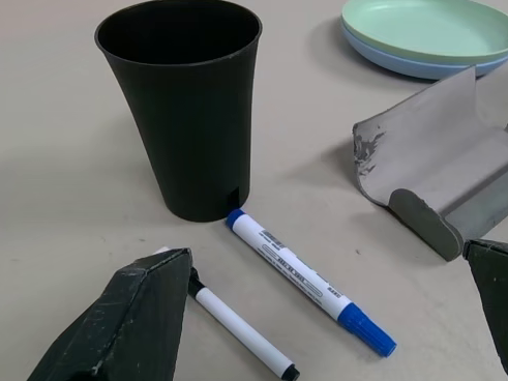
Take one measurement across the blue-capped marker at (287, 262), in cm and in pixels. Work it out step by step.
True size ≈ 12.1 cm
Opposite edges: (229, 214), (392, 351)
Size in the image = √((392 − 229)² + (351 − 214)²) = 213 px
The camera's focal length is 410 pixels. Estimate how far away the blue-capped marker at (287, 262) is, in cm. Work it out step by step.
Depth = focal length × true size / size in the image = 410 × 12.1 / 213 = 23.3 cm
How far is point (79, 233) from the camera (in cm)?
24.8
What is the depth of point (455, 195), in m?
0.277
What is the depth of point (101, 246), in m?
0.241
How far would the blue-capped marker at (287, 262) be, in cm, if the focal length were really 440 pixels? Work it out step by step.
Depth = focal length × true size / size in the image = 440 × 12.1 / 213 = 25.0 cm
